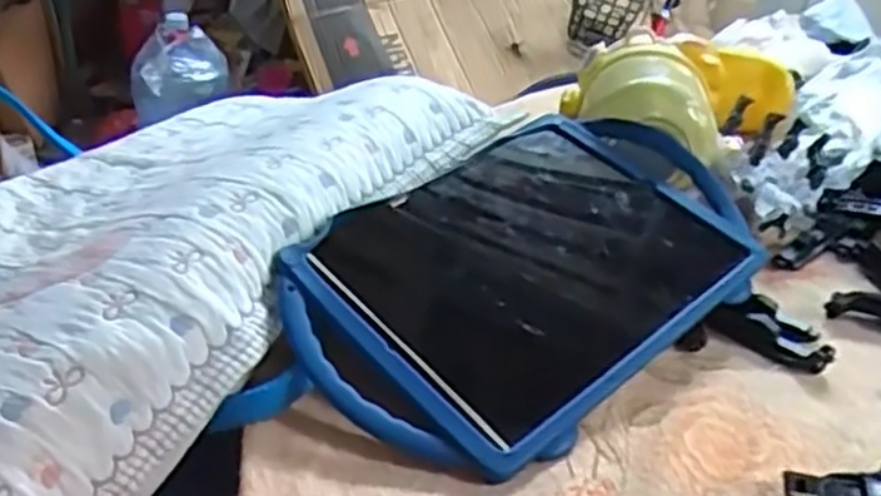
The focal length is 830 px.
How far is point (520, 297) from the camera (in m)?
0.50
